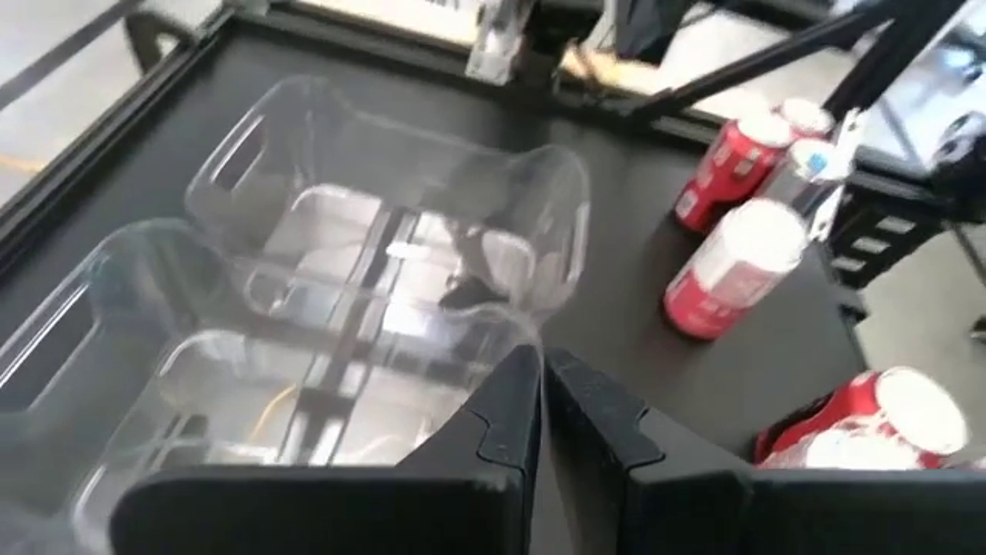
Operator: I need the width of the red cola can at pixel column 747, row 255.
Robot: Approx. 6.2cm
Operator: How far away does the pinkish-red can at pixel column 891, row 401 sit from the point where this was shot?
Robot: Approx. 29.8cm
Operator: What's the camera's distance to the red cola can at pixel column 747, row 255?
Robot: Approx. 37.5cm
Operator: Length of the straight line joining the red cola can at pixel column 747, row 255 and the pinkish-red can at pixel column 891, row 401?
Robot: Approx. 13.0cm
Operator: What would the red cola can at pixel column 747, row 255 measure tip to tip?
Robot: Approx. 13.3cm
